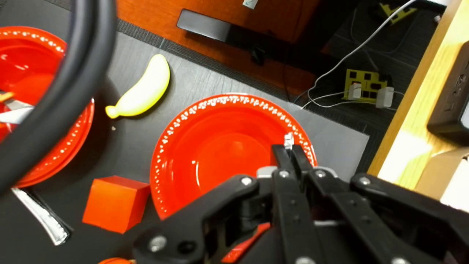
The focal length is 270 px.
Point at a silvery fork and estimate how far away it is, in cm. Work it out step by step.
Pixel: (45, 220)
Edge pixels: (24, 191), (64, 242)
Size in pixels = sqrt((64 - 24)**2 + (242 - 191)**2) = 65 px
True size ~ 7.8 cm
Distance = focal length * true size / size in pixels = 270 * 7.8 / 65 = 32.4 cm
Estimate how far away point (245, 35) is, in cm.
107.8
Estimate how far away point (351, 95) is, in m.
1.062
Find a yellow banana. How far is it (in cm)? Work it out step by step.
Pixel: (146, 90)
Edge pixels: (121, 116), (168, 64)
Size in pixels = sqrt((168 - 121)**2 + (116 - 64)**2) = 70 px
True size ~ 8.5 cm
Distance = focal length * true size / size in pixels = 270 * 8.5 / 70 = 32.8 cm
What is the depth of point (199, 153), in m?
0.331
